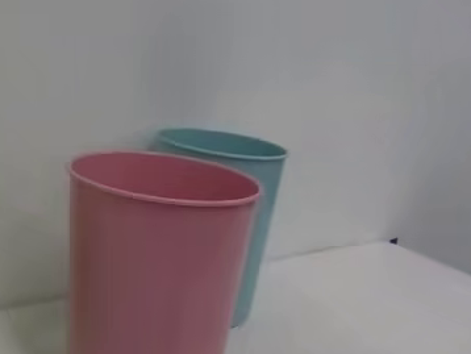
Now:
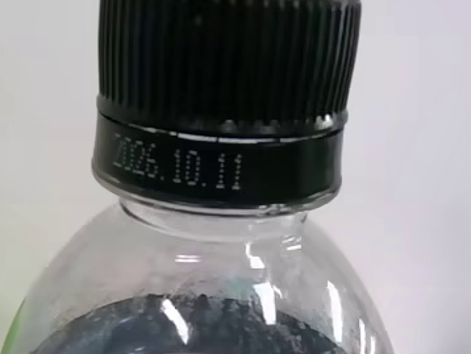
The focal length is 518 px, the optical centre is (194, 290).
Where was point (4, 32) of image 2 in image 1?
out of view
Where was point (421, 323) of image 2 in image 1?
[389, 152]
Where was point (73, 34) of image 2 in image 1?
out of view
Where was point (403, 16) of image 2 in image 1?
out of view
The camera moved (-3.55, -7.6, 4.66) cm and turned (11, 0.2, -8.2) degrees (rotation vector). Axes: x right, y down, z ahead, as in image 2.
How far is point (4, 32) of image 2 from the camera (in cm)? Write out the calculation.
Same point in image 1: out of view, so can't triangulate
Depth ~ 43.0 cm
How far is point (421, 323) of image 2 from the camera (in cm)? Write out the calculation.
Same point in image 1: (389, 152)
Lens distortion: small
Corrected for the turn = (389, 152) rotated by (-11, -0.2, 8.2) degrees = (392, 282)
Disparity in y = 282 - 323 = -41 px
Pixels from centre = 282 - 290 = -8 px
Depth = (focal length * move down - pixels from centre * move ahead) / disparity = (518 * (-7.6) - (-8) * 4.66) / (-41) = (-3936.8 - (-37.28)) / (-41) = -3899.52 / (-41) = 95.1 cm
